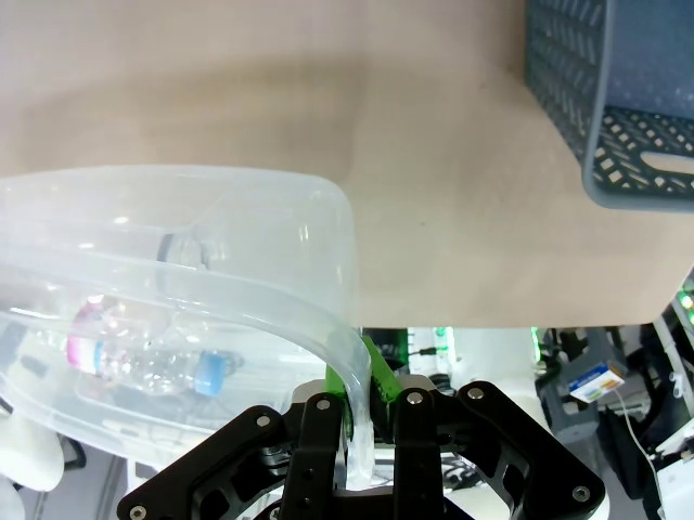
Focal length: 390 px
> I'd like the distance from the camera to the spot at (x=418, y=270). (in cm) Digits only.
37.7
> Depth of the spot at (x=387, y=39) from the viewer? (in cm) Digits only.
23.5
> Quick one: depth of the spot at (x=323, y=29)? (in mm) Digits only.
233
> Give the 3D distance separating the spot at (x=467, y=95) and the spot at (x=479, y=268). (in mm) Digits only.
173
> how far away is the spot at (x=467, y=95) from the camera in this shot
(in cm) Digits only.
25.8
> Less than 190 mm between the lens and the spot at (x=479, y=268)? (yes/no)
No.
